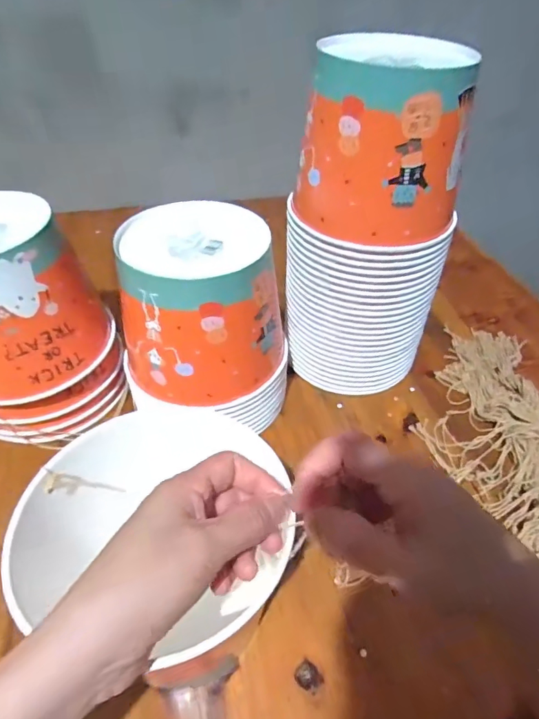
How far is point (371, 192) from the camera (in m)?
0.389
